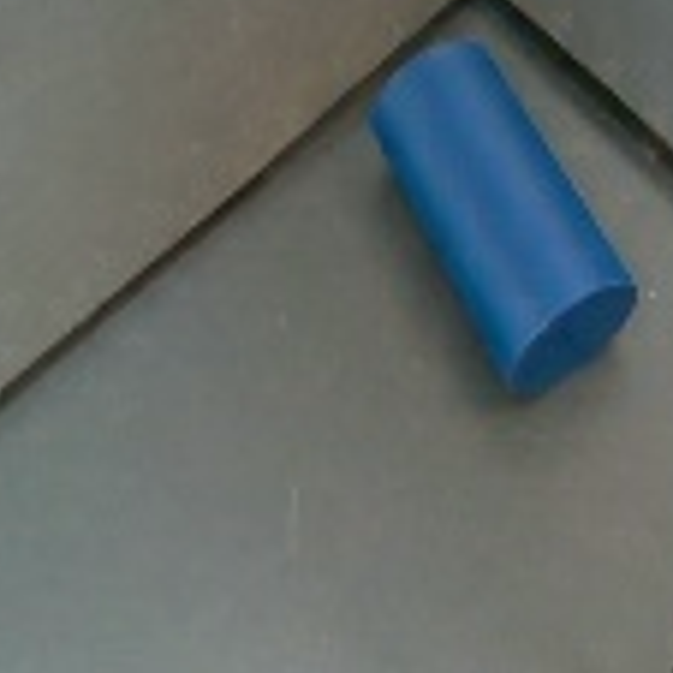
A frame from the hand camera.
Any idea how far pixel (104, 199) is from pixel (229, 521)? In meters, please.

0.099 m.

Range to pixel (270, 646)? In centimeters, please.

29.3 cm.

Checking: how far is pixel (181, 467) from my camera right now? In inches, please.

12.7 in.

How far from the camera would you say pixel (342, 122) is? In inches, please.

15.0 in.

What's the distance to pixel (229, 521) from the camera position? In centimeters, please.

31.2 cm.

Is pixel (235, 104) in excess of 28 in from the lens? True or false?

False.

